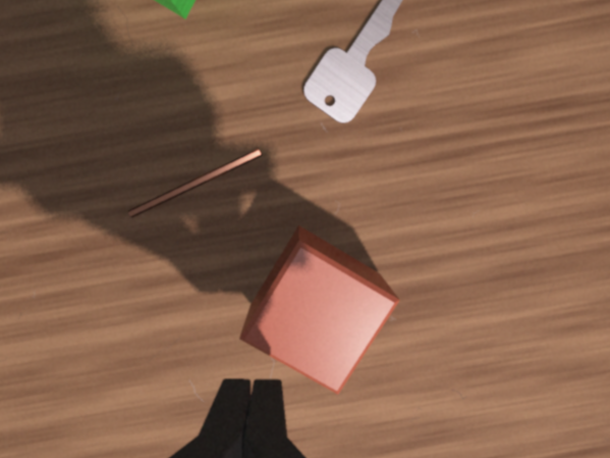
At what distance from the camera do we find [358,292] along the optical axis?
0.137 metres

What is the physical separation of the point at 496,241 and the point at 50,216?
170 mm

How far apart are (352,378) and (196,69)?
5.22 inches

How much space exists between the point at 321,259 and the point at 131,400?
10.5cm

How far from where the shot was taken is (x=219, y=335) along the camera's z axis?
0.579ft

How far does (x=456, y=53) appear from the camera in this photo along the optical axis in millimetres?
163

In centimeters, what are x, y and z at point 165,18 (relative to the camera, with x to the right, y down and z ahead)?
(-5.0, -7.4, 15.9)

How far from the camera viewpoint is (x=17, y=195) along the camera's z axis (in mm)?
167

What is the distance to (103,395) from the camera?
17.9 cm

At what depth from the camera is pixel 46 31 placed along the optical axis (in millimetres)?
159

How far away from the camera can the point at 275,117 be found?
6.50 inches

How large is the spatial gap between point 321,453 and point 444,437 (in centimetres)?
5.1

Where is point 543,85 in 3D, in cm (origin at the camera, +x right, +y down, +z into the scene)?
(8.7, -5.3, 16.5)

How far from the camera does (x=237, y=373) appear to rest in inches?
7.05

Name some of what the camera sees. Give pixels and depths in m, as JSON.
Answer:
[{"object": "block", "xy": [318, 310], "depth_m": 0.138}, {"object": "key", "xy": [350, 67], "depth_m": 0.160}]
